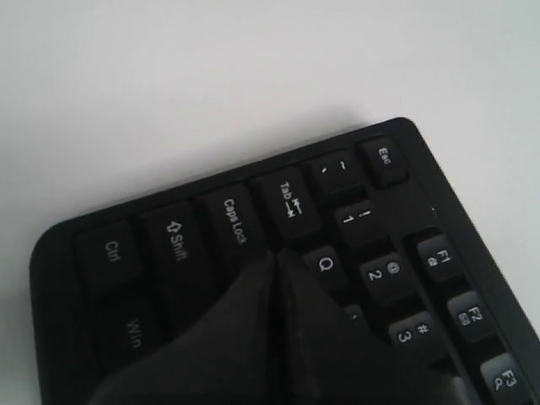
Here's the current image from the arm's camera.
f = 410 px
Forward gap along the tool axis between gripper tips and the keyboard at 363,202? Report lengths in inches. About 1.0 in.
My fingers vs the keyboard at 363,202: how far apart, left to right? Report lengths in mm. 30 mm to the right, more or less.
